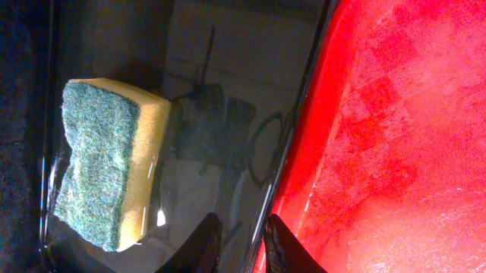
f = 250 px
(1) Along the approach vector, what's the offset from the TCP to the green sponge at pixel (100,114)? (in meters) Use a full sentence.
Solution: Only counting the approach direction, the green sponge at pixel (100,114) is forward of the fingertip plane by 0.049 metres.
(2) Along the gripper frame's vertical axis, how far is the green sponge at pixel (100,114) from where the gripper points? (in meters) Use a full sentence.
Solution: For the arm to point straight at the green sponge at pixel (100,114), its up/down shift in the gripper's own frame is 0.028 metres up.
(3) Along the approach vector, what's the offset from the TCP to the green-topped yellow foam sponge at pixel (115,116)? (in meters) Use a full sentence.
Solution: Only counting the approach direction, the green-topped yellow foam sponge at pixel (115,116) is forward of the fingertip plane by 0.046 metres.
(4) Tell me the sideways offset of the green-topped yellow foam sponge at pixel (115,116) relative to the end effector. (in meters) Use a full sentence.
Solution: In the left-right direction, the green-topped yellow foam sponge at pixel (115,116) is displaced from the claw by 0.064 metres left.
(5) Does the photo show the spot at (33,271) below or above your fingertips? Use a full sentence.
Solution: The spot at (33,271) appears below the fingertips in the photo.
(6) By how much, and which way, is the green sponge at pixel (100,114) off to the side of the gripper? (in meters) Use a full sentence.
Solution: The left/right gap between the gripper fingers and the green sponge at pixel (100,114) measures 0.074 metres left.
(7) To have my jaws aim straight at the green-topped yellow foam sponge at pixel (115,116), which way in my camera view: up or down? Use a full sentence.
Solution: Pointing the TCP at the green-topped yellow foam sponge at pixel (115,116) means moving it in the image up.
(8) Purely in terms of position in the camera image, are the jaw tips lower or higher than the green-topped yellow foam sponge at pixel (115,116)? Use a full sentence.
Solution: The jaw tips are lower in the camera image.
